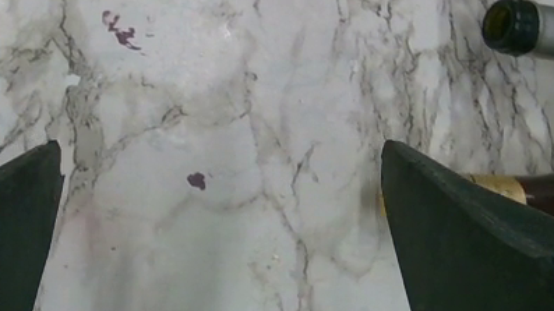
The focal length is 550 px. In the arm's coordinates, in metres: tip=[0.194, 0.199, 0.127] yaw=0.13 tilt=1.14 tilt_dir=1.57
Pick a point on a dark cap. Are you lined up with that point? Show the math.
Dark cap: at (510, 27)
Where the gripper would land if it went straight down: (162, 189)
Offset right in the picture ≈ 0.160 m
Offset up in the picture ≈ 0.076 m
Picture right, in the arm's axes = (cos(yaw), sin(yaw)) = (cos(0.13), sin(0.13)) = (0.992, 0.130)
Picture up, in the arm's axes = (-sin(yaw), cos(yaw)) = (-0.130, 0.992)
Move = offset right × picture right + offset up × picture up = 0.160 × (0.992, 0.130) + 0.076 × (-0.130, 0.992) = (0.149, 0.096) m
Target = tip + move = (0.194, 0.199) + (0.149, 0.096) = (0.343, 0.295) m
Length of the move = √(0.149² + 0.096²) = 0.177 m
Lined up (within 0.02 m)? 0.177 ≥ 0.02, so no
